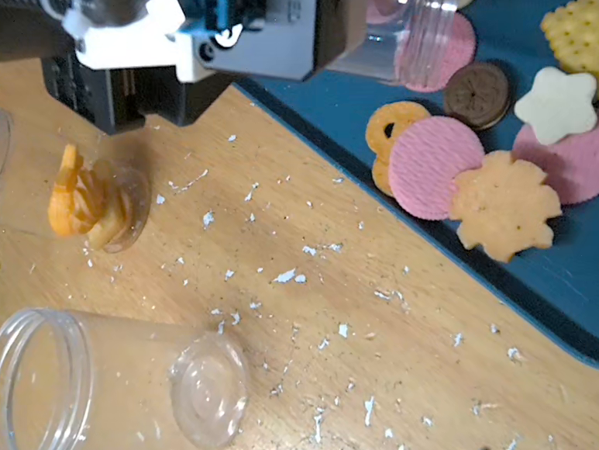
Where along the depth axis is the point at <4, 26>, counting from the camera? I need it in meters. Depth: 0.146 m.
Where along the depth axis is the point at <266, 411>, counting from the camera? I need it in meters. Depth: 0.287 m.
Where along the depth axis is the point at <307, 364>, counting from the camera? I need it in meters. Depth: 0.280 m.
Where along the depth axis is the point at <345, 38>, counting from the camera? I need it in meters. Depth: 0.123 m.
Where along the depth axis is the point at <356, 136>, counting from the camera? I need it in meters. Depth: 0.290 m.
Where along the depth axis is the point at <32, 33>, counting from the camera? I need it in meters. Depth: 0.154 m.
